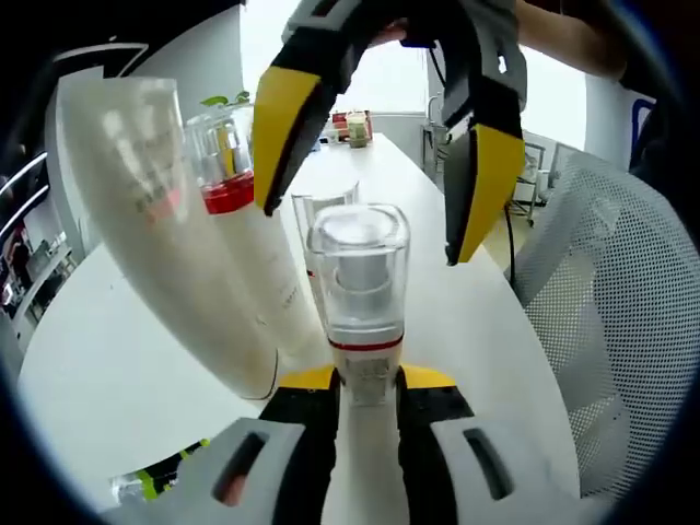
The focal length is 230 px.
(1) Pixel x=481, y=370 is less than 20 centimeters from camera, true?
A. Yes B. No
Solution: A
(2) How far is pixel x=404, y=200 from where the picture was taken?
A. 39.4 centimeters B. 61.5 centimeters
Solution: A
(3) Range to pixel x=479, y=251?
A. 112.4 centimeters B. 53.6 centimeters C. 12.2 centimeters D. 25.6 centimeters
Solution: D
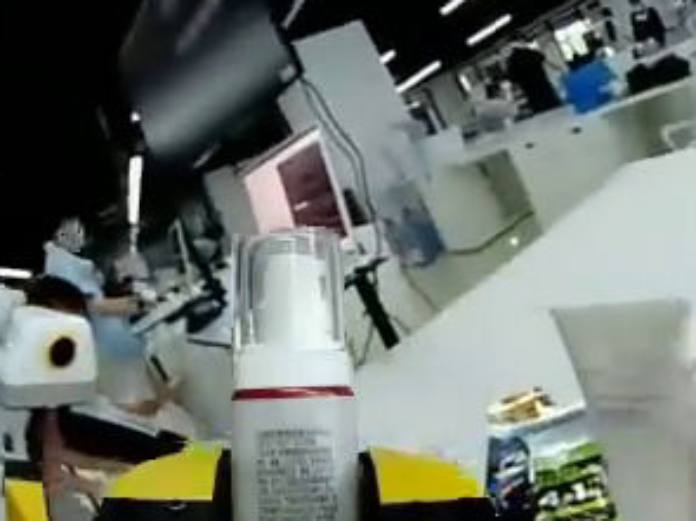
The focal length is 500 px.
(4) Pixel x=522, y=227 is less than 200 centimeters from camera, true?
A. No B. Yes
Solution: A
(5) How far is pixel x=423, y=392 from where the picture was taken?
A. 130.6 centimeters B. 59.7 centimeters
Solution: B
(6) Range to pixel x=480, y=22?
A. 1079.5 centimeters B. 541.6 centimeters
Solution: B
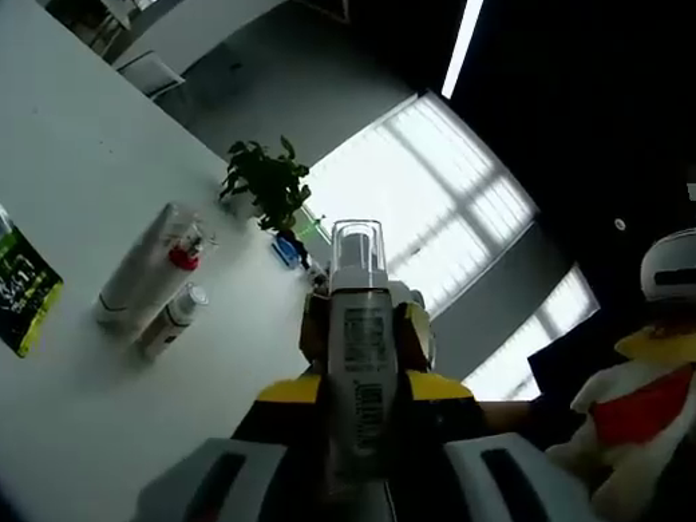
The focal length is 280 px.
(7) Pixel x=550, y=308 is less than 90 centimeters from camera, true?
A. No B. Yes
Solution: A
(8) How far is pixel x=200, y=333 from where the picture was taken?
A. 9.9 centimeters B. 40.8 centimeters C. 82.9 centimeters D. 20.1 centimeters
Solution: B
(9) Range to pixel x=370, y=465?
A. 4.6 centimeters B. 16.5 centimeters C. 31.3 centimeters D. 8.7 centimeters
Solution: D
